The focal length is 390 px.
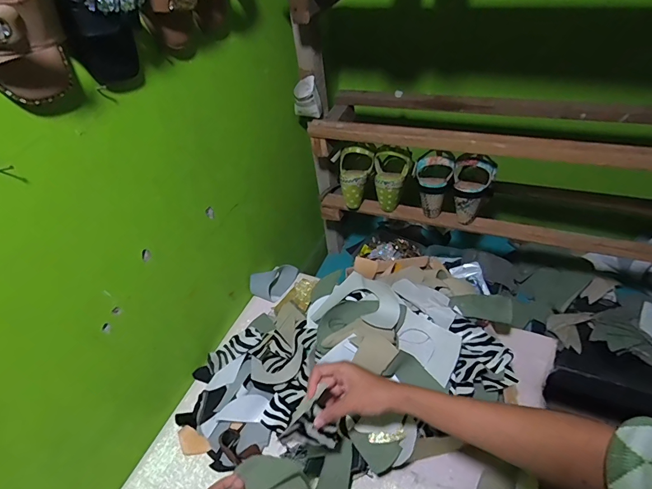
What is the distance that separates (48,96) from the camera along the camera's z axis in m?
0.412

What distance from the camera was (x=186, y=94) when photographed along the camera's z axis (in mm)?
606

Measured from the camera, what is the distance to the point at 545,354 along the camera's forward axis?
73.9 centimetres

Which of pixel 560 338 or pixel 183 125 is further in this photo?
pixel 560 338

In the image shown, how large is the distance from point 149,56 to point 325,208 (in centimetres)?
55.2

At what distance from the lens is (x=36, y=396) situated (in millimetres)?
491

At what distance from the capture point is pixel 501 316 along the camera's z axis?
68.4 cm

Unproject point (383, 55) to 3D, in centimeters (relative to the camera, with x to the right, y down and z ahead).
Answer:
(16.8, -55.7, 116.7)

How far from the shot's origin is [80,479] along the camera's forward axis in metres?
0.569

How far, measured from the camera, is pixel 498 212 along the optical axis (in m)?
1.188

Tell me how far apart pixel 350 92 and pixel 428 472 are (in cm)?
82.3

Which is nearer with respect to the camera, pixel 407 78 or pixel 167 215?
pixel 167 215

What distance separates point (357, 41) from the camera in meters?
1.116

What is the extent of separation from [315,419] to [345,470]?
0.157 meters

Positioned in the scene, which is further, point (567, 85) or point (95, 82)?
point (567, 85)

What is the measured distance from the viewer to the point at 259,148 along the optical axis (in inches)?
33.38

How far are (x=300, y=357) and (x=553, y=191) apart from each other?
0.707 meters

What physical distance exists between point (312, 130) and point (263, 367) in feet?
1.656

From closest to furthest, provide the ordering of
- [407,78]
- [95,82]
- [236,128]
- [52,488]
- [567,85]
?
[95,82] → [52,488] → [236,128] → [567,85] → [407,78]

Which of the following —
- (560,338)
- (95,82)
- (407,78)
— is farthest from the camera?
(407,78)

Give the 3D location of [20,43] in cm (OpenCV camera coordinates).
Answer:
(-27.2, -17.9, 35.0)

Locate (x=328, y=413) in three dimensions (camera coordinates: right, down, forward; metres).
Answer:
(0.003, 0.217, 0.505)

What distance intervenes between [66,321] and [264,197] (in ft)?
1.623
